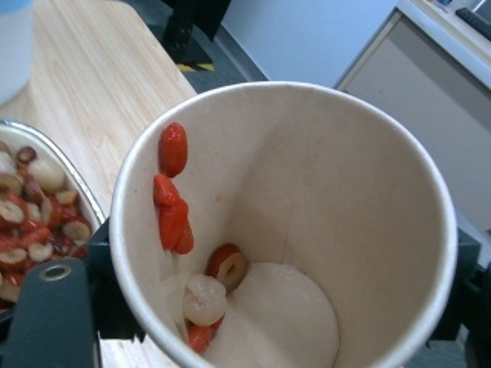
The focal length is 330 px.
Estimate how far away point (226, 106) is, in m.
0.099
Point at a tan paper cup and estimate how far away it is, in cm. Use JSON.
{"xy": [341, 175], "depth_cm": 10.9}
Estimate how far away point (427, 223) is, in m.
0.075
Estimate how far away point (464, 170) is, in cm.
117.3
